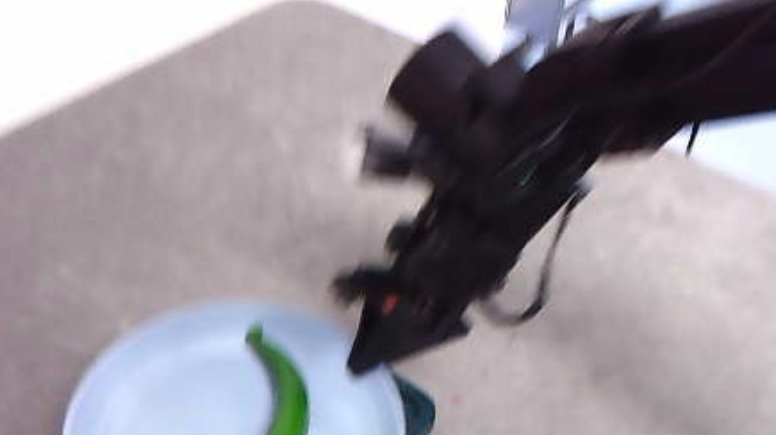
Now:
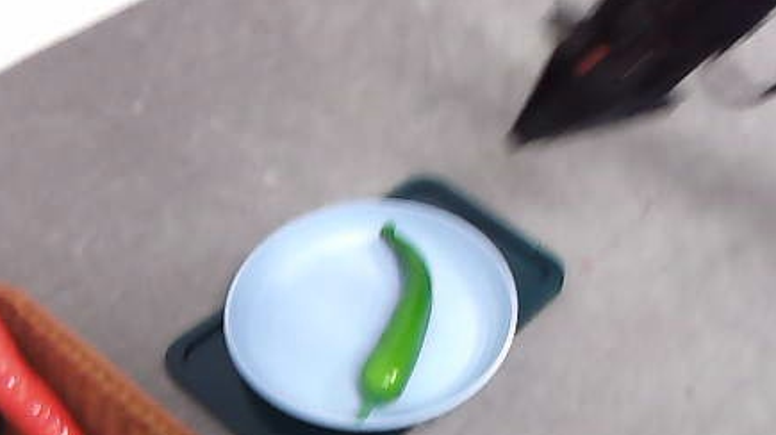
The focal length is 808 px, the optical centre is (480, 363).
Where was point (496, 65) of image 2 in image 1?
[358, 202]
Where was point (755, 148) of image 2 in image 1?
[608, 277]
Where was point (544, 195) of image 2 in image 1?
hidden
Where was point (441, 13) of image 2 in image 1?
[302, 153]
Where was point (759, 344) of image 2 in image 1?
out of view
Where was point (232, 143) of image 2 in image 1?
[83, 291]
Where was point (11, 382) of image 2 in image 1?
out of view
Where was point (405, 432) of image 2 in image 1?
out of view
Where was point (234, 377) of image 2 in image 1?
out of view
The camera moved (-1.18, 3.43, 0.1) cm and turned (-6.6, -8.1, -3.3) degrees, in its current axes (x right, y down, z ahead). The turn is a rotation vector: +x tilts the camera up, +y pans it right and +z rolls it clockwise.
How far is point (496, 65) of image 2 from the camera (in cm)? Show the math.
Match in image 1: (358, 202)
Lens distortion: small
Without the rotation = (358, 202) rotated by (6.6, 8.1, 3.3) degrees = (484, 101)
Disparity in y = 101 - 65 = 36 px
Pixels from centre = 101 - 363 = -262 px
Depth = (focal length × move down - pixels from centre × move ahead) / disparity = (808 × 3.43 - (-262) × 0.1) / 36 = (2771.44 - (-26.2)) / 36 = 2797.64 / 36 = 77.7 cm
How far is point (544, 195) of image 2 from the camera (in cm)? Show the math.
Match in image 1: hidden, so can't triangulate
Depth ≈ 67.8 cm
